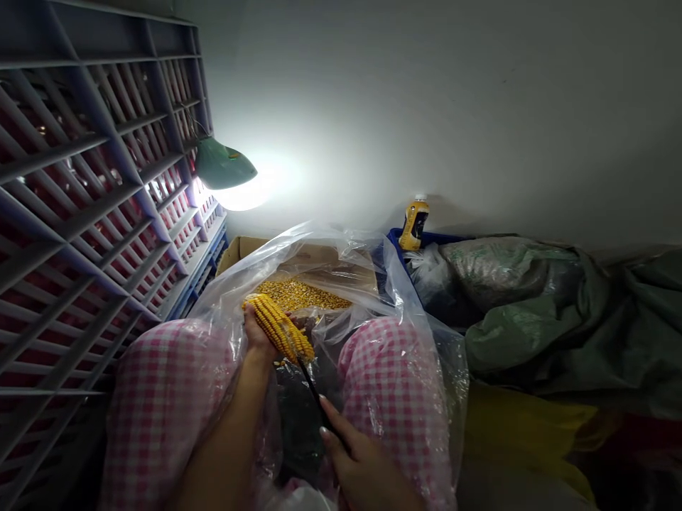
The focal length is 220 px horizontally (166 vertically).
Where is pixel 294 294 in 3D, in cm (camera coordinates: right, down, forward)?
(-16.4, 18.2, 77.3)

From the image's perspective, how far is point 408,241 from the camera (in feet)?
2.257

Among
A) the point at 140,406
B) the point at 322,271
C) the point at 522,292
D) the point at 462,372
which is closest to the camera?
the point at 140,406

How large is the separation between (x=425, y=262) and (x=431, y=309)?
21.7 cm

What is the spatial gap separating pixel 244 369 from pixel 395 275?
1.087 feet

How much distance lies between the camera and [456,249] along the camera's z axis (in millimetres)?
715

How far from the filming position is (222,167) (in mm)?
347

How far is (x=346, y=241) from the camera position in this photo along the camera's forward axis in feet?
2.210

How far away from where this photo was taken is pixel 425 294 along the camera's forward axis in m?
0.636

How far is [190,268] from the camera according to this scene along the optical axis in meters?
0.427

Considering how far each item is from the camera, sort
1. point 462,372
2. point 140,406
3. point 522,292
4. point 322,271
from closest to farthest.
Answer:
point 140,406, point 462,372, point 522,292, point 322,271

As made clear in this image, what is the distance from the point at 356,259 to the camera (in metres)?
0.685

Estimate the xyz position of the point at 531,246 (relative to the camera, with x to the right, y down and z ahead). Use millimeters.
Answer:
(496, -33, 611)

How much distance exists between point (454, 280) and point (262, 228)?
0.641 m

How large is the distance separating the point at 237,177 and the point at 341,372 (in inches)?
19.00

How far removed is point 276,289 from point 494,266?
66.0cm

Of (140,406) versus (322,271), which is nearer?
(140,406)

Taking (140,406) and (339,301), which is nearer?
(140,406)

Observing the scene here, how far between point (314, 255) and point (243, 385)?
549 mm

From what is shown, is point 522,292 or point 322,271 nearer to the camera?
point 522,292

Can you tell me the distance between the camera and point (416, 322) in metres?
0.349

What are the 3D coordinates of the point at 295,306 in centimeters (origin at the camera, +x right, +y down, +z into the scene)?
(-15.6, 22.7, 74.6)

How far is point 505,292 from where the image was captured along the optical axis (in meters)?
0.570
